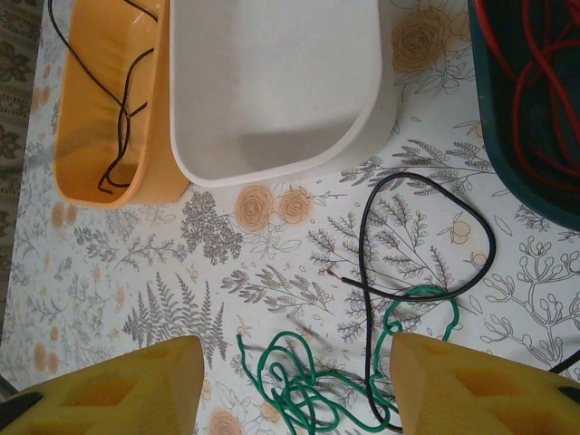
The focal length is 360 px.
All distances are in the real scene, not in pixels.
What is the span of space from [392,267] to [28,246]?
22.31 inches

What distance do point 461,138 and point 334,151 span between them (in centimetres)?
8.5

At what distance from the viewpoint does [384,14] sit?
183 millimetres

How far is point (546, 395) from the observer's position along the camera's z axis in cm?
6.0

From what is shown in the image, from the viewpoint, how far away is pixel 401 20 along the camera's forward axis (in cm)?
23.9

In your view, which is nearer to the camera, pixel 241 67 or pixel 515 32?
pixel 515 32

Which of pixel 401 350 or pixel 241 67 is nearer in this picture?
pixel 401 350

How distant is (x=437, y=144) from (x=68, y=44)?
38.0 centimetres

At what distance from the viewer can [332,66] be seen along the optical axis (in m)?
0.264

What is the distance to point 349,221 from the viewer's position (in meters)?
0.250

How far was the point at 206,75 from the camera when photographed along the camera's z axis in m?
0.289

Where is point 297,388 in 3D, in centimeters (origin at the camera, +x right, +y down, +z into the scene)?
(0.4, 12.4, 25.6)

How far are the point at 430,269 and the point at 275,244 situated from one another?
0.119 metres

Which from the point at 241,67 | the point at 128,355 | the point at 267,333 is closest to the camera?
the point at 128,355

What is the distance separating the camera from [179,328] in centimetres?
33.9

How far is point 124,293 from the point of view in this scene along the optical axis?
1.287 feet

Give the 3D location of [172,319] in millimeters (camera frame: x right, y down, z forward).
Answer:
(-117, 100, 345)

